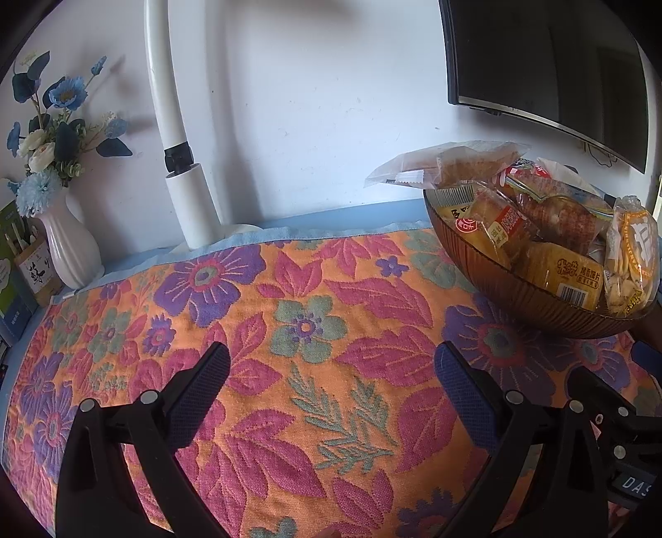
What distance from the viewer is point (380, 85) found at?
0.987 feet

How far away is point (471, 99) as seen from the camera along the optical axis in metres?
0.234

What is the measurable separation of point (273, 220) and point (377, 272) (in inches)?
8.88

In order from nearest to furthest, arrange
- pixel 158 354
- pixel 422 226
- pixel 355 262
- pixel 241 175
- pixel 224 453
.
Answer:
1. pixel 224 453
2. pixel 158 354
3. pixel 355 262
4. pixel 422 226
5. pixel 241 175

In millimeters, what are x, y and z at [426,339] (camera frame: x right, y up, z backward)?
(72, -51, -179)

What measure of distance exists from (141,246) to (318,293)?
1.269 feet

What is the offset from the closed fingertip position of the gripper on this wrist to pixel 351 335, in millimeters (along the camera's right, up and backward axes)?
(16, -12, -56)

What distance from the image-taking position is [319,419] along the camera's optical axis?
0.139 meters

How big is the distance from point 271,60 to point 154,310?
0.351 m

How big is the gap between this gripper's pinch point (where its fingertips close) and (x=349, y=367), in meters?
0.048

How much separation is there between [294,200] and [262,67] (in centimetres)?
22.1

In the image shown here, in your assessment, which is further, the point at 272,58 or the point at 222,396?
the point at 272,58

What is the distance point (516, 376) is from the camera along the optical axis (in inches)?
5.52

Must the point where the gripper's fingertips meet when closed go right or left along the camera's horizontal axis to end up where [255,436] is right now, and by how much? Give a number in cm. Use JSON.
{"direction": "left", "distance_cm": 4.7}

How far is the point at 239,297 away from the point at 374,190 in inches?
11.40

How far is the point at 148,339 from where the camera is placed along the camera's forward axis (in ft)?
0.618

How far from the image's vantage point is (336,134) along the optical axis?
0.342m

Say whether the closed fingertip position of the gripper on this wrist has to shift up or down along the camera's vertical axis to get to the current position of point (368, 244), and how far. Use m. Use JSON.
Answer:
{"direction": "up", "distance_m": 0.066}

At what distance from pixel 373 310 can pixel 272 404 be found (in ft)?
0.352

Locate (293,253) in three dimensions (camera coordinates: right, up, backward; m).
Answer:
(-0.039, 0.020, -0.262)

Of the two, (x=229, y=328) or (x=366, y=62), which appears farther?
(x=366, y=62)

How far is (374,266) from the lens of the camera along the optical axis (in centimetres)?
24.7

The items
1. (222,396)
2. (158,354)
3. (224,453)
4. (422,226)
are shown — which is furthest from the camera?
(422,226)

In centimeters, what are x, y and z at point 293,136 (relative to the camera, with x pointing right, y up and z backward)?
(-5.6, 19.9, -33.4)

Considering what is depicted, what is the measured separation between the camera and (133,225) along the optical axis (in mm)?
354

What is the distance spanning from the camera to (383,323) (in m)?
0.193
